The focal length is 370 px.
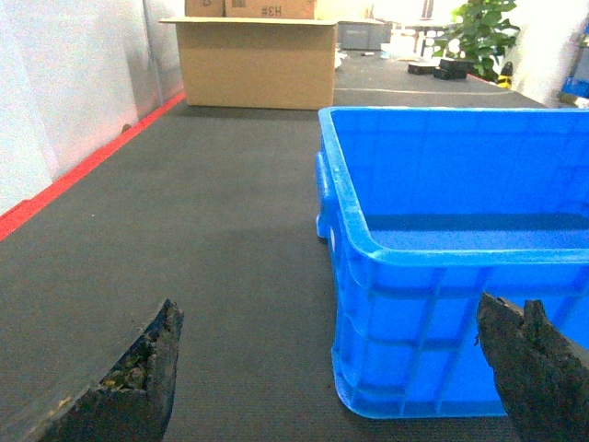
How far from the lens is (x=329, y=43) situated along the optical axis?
3.452 feet

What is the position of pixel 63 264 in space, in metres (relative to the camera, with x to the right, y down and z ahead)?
(-0.301, 0.044, 0.469)

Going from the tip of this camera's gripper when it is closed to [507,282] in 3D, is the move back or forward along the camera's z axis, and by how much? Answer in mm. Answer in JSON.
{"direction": "forward", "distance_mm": 129}

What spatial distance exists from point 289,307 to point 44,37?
0.68m

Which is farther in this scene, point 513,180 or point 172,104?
point 172,104

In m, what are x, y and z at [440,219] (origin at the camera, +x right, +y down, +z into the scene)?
(0.203, -0.015, 0.548)

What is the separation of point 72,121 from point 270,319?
651mm

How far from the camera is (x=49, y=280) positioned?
17.43 inches

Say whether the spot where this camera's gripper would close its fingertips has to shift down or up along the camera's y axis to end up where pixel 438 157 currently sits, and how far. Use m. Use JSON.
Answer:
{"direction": "up", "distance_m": 0.123}

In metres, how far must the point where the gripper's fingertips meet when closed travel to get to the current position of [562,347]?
0.05

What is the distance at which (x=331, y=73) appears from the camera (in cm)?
109.6

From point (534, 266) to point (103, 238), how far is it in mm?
517

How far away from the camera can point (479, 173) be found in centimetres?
53.0

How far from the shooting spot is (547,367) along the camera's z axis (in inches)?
3.07

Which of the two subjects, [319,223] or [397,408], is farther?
[319,223]

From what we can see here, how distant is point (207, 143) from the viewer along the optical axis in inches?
34.85

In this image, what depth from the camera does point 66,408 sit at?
2.53 inches

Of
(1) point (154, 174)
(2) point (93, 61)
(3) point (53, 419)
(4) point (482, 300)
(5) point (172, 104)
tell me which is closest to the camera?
(3) point (53, 419)

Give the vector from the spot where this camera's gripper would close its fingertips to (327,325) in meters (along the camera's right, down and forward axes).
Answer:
(0.017, 0.076, 0.286)

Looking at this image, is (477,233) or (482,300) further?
(477,233)

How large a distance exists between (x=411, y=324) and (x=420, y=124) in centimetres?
32.8

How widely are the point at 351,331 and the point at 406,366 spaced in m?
0.05

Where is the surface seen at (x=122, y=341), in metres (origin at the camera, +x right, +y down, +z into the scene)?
(-0.039, 0.024, 0.080)

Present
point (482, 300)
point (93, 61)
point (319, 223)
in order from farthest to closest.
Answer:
point (93, 61), point (319, 223), point (482, 300)

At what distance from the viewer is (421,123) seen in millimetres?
492

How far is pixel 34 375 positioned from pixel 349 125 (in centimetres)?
43.2

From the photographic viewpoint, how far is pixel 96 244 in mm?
509
